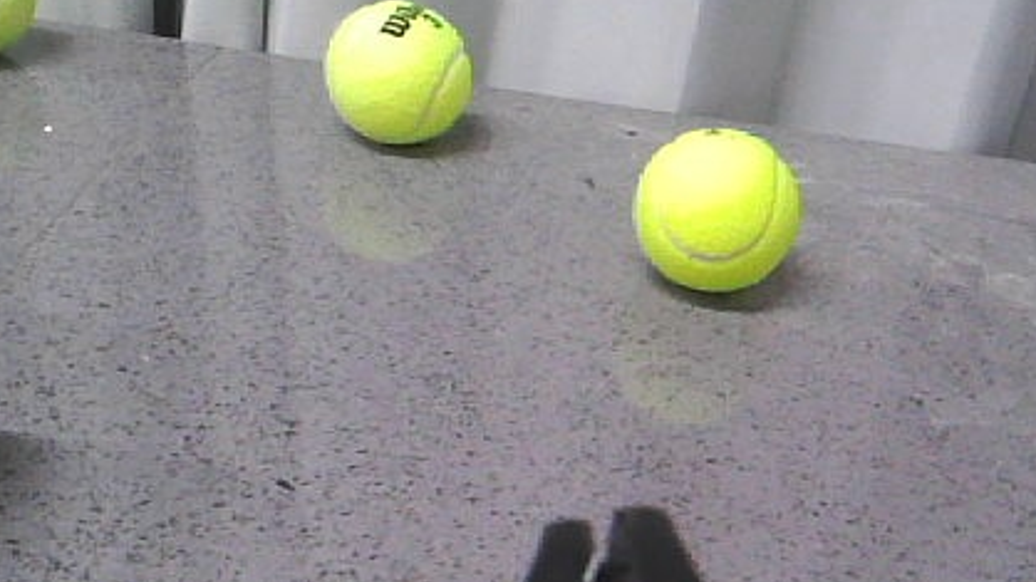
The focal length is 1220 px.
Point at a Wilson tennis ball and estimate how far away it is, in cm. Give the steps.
Location: (715, 196)
Edge pixels: (635, 210), (799, 210)
Apparent size = 799 - 635 = 164 px
True size ≈ 6.5 cm
Distance from the camera = focal length * true size / apparent size = 1220 * 6.5 / 164 = 48.4 cm
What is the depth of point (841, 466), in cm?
40.7
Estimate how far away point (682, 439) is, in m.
0.408
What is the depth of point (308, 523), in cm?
34.5
